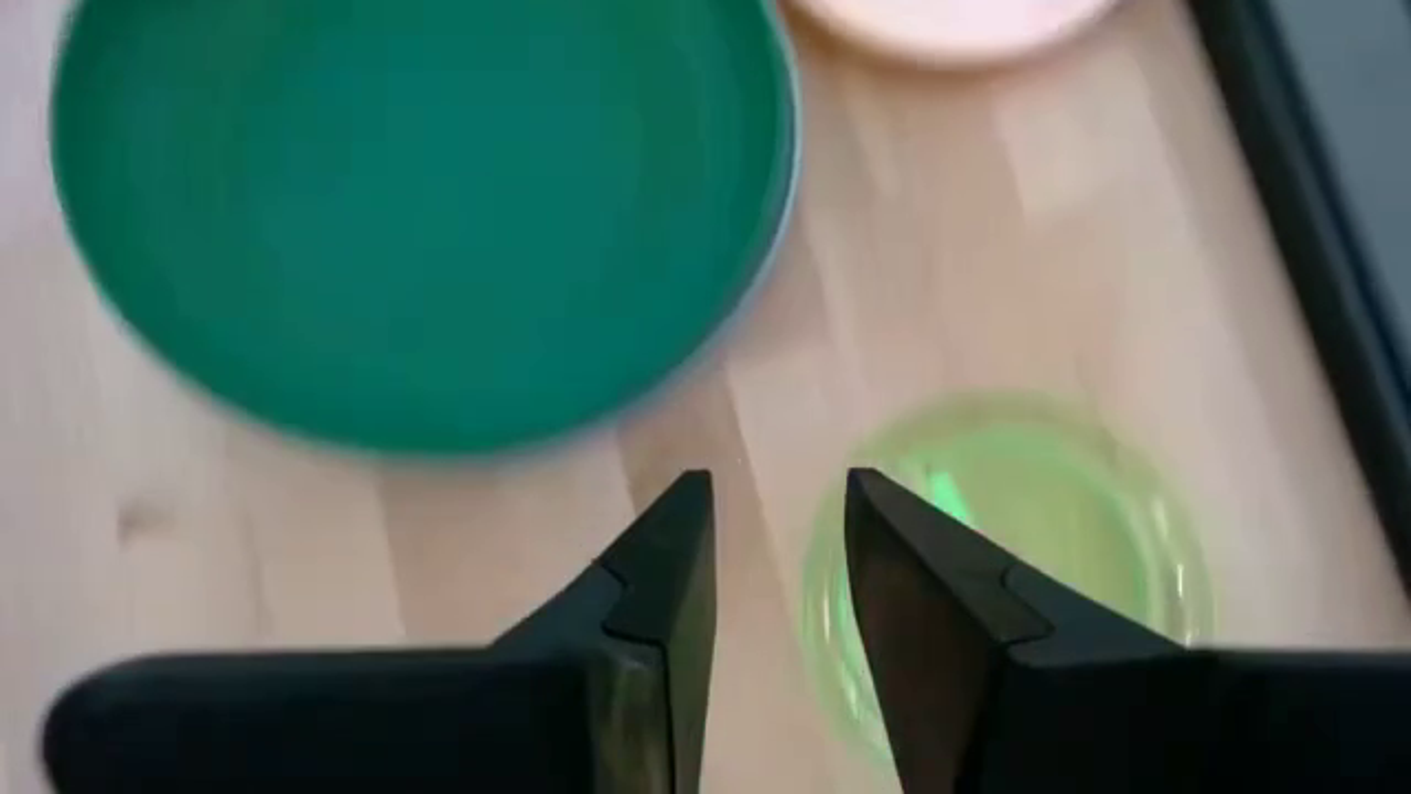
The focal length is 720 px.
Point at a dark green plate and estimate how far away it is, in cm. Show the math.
Location: (419, 210)
Edges: (69, 228), (781, 228)
Size in pixels = 781 - 69 = 712 px
Actual size ≈ 25.3 cm
Depth = focal length * actual size / size in pixels = 720 * 25.3 / 712 = 25.6 cm
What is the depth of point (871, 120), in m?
0.298
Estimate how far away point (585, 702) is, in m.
0.040
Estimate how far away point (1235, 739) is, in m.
0.036
